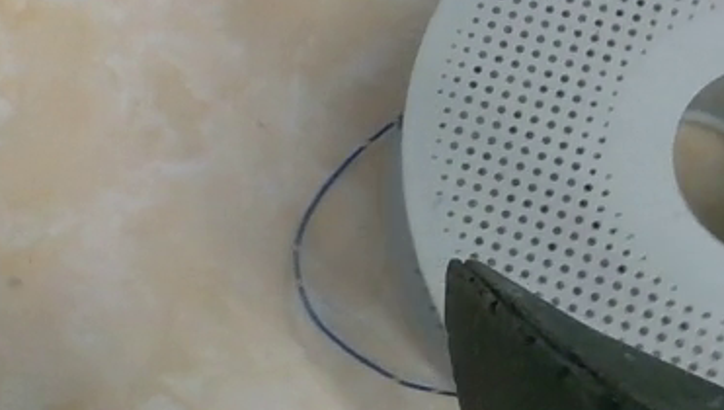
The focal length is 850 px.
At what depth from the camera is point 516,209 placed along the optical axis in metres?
0.24

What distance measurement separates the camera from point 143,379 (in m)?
0.29

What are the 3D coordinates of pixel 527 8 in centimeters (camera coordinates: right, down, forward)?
(4.5, -5.5, 24.6)

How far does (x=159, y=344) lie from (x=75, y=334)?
3.1 cm

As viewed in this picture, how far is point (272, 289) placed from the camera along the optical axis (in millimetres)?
296

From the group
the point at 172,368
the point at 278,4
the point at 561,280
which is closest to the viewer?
the point at 561,280

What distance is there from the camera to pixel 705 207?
30.9 cm

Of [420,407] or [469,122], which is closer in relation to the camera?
[469,122]

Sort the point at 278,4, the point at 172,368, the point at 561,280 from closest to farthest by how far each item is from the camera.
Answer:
the point at 561,280 → the point at 172,368 → the point at 278,4

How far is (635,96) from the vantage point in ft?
0.80

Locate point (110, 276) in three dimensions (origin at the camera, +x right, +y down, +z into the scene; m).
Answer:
(-0.091, 0.026, 0.293)

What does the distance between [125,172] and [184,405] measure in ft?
0.28

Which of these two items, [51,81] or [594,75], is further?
[51,81]

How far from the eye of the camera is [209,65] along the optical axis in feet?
1.01

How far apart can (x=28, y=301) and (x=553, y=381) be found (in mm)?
232

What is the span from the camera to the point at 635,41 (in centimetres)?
24.6

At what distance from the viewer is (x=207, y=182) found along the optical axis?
0.30m

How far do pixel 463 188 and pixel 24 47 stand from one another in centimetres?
17.8

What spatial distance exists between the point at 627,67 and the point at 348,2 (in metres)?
0.11

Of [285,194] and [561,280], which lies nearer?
[561,280]

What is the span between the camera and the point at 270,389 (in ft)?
0.95

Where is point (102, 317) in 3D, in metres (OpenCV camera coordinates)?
(-0.093, 0.040, 0.290)

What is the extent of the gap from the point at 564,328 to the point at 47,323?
219mm
